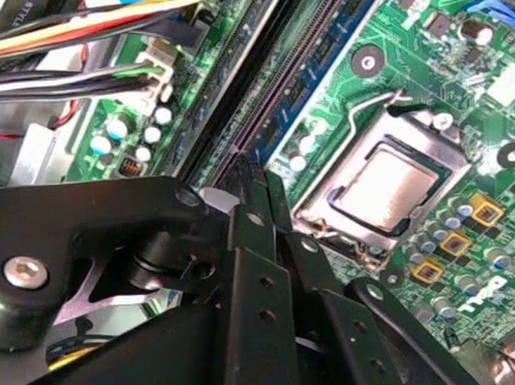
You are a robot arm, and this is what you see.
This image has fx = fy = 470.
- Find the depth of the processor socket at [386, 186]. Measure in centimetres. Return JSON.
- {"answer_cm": 19.2}
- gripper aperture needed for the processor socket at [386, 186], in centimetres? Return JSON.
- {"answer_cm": 6.3}
